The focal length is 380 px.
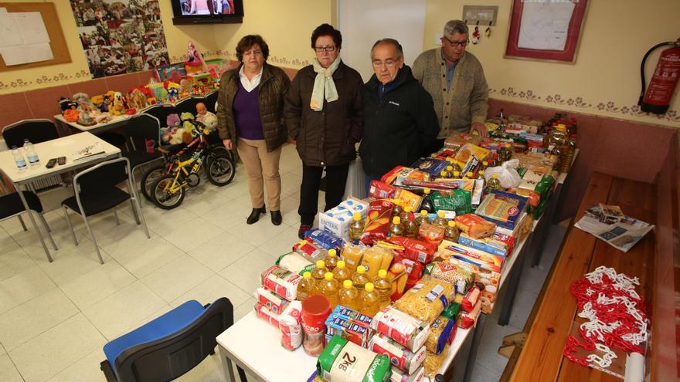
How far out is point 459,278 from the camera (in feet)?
5.08

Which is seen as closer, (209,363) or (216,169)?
(209,363)

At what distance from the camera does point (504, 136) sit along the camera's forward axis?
3.03 meters

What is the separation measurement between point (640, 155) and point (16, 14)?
19.6 ft

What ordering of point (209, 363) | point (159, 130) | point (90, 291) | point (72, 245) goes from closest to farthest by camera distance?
point (209, 363) < point (90, 291) < point (72, 245) < point (159, 130)

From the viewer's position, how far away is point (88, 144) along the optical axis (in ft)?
11.2

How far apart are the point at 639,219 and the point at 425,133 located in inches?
64.5

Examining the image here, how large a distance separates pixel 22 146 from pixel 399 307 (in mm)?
4178

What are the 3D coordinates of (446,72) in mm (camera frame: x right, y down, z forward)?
(838, -933, 2990)

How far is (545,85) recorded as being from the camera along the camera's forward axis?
3295mm

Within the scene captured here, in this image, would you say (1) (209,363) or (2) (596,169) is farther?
(2) (596,169)

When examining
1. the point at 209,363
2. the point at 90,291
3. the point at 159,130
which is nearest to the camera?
the point at 209,363

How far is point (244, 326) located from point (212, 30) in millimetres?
5354

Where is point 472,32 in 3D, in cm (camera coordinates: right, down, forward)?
(121, -146, 347)

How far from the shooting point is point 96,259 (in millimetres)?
3221

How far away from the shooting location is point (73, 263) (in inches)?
125

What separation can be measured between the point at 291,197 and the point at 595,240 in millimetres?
2800

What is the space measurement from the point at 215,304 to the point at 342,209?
2.59 ft

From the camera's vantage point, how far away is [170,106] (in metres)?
4.34

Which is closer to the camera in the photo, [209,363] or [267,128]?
[209,363]

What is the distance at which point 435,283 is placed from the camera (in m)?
1.50

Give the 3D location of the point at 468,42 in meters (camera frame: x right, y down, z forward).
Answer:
(1.19, -1.38, 3.50)

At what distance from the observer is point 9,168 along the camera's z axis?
2922mm
